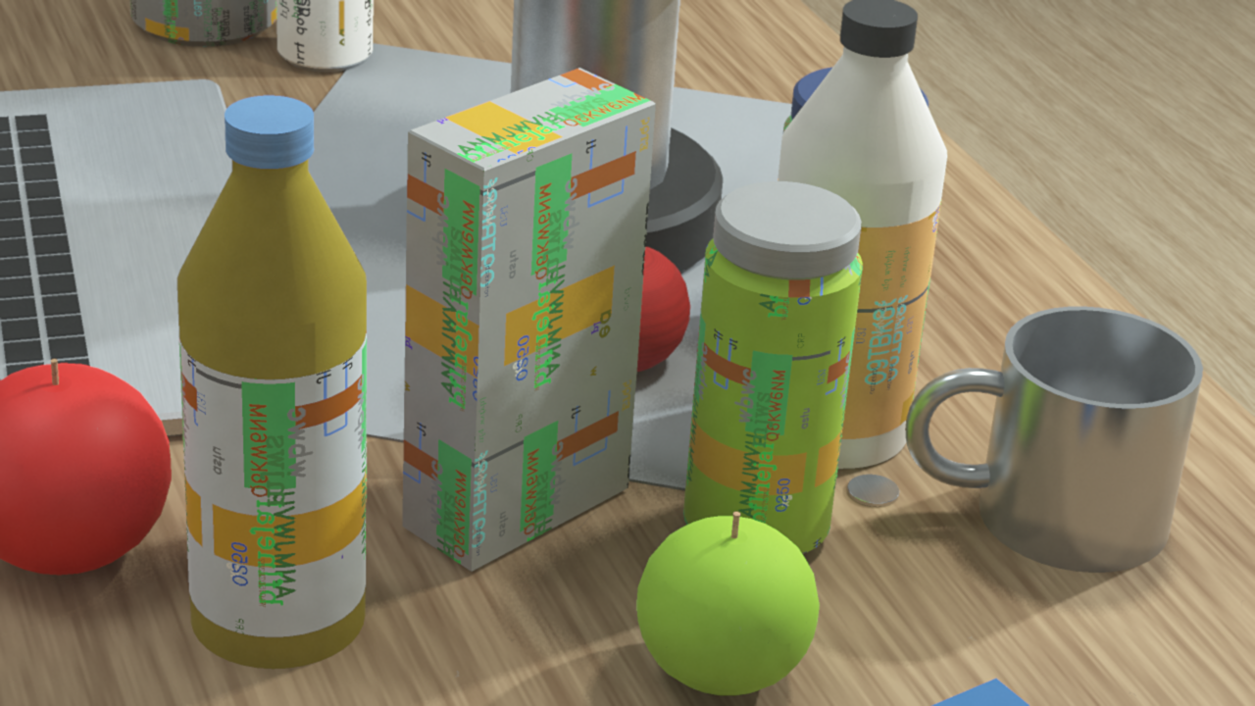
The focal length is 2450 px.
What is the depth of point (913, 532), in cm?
101.2
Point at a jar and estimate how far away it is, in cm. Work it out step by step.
Pixel: (774, 359)
Edges: (697, 355), (848, 374)
Size in the image = √((848 − 697)² + (374 − 355)²) = 152 px
Real size ≈ 5.9 cm
Distance = focal length × real size ÷ size in the image = 2450 × 5.9 ÷ 152 = 95.1 cm
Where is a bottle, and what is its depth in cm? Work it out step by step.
Pixel: (274, 404)
Edges: (180, 382), (366, 382)
Size in the image = 366 − 180 = 186 px
Real size ≈ 6.5 cm
Distance = focal length × real size ÷ size in the image = 2450 × 6.5 ÷ 186 = 85.6 cm
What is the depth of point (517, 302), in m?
0.920
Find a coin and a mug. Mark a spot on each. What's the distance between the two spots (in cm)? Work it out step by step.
Coin: pixel (873, 490), depth ≈ 103.3 cm
Mug: pixel (1071, 448), depth ≈ 96.8 cm
Offset across the image ≈ 7.5 cm
Depth offset = 103.3 − 96.8 = 6.5 cm
Total distance = √(offset across the image² + depth offset²) = √(7.5² + 6.5²) = 9.9 cm
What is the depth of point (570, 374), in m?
0.963
